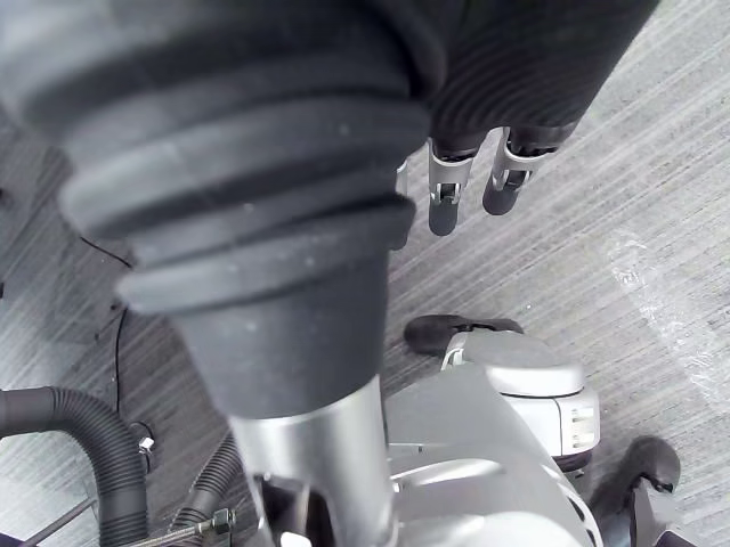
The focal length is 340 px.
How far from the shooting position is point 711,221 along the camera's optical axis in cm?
48.0

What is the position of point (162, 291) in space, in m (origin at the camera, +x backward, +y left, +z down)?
(-0.063, 0.036, 0.001)

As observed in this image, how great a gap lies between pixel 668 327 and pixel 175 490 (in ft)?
3.409

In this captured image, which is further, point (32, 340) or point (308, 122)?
point (32, 340)

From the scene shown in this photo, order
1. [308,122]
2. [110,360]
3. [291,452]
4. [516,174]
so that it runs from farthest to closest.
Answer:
[110,360] > [516,174] > [291,452] > [308,122]

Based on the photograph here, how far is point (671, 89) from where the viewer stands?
0.493 m

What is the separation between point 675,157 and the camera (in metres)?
0.492

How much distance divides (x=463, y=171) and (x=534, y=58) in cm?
9.1

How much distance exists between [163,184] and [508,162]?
0.134 m

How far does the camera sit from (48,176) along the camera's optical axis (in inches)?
38.76

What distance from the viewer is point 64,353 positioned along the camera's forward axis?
0.963m

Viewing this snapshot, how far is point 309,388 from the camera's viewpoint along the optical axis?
0.064m

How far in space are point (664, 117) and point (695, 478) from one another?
52.1cm

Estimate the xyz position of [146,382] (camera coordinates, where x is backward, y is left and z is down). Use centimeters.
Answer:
(-84.9, 52.0, 23.3)

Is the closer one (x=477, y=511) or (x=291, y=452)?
(x=291, y=452)

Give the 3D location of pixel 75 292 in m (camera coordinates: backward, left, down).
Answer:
(-0.942, 0.772, 0.012)

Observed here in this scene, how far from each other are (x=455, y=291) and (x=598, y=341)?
220 mm

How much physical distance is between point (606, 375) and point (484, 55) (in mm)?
601

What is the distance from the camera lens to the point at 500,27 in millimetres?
61

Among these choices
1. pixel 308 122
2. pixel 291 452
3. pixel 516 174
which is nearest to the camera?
pixel 308 122

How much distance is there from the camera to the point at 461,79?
7.6 cm

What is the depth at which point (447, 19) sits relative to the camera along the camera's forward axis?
57 millimetres

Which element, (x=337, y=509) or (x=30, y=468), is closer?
(x=337, y=509)
